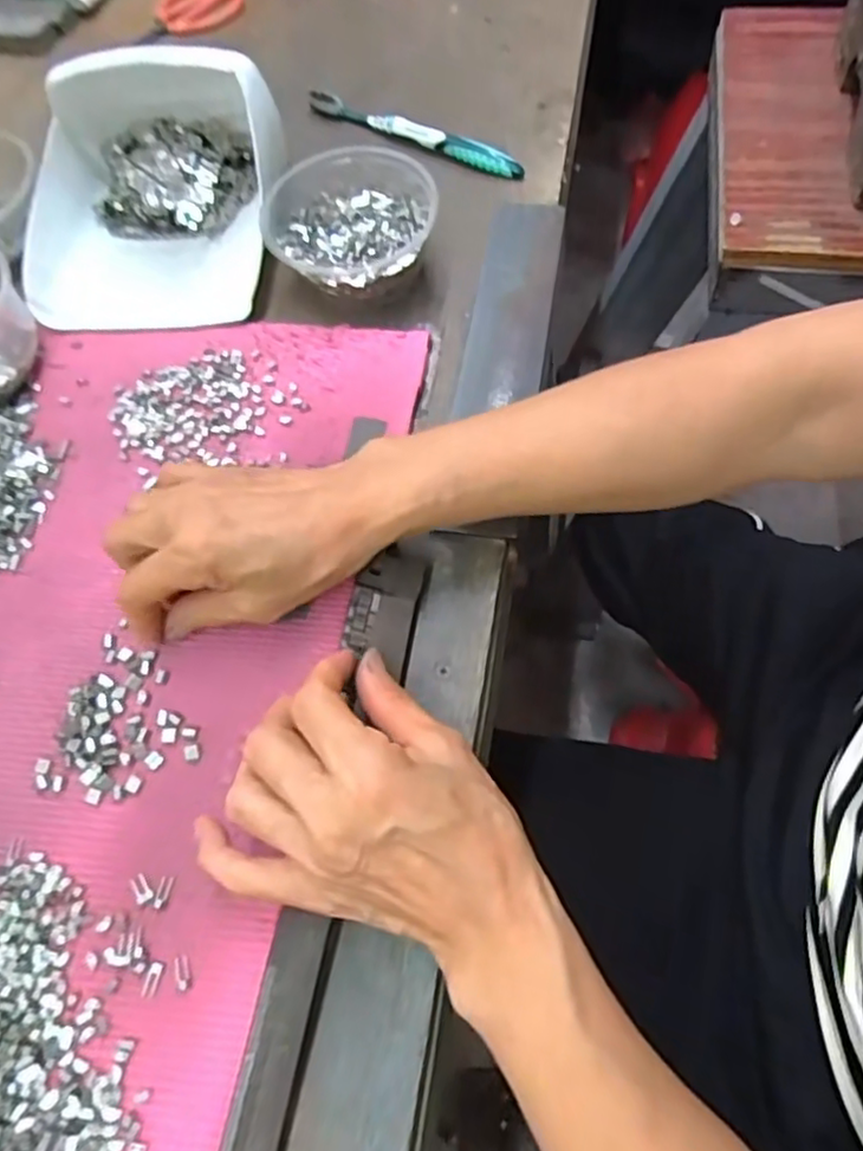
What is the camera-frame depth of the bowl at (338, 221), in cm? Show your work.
Edges: (261, 221), (435, 221)
True size across the view ≈ 11.2 cm
Size in the image = 435 - 261 = 174 px
Focal length ≈ 710 px
Distance = focal length · true size / size in the image = 710 · 11.2 / 174 = 45.7 cm
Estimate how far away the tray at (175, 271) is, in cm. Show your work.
Edges: (154, 44), (154, 329)
True size across the view ≈ 18.4 cm
Size in the image = 329 - 44 = 285 px
Distance = focal length · true size / size in the image = 710 · 18.4 / 285 = 45.8 cm
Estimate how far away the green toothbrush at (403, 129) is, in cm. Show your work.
Edges: (309, 99), (524, 171)
True size across the view ≈ 16.8 cm
Size in the image = √((524 - 309)² + (171 - 99)²) = 227 px
Distance = focal length · true size / size in the image = 710 · 16.8 / 227 = 52.5 cm
